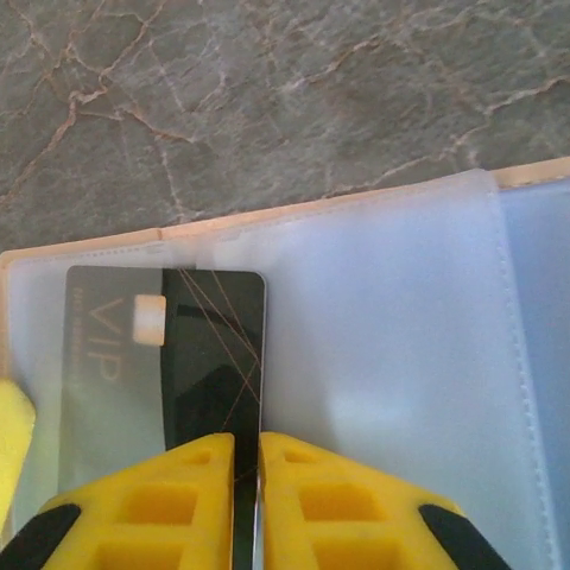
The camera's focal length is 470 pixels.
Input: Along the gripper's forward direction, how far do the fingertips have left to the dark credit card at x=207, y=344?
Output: Depth-wise, along the approach, the dark credit card at x=207, y=344 lies in front of the fingers by 16 millimeters.
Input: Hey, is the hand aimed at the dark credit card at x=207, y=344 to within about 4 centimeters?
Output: yes
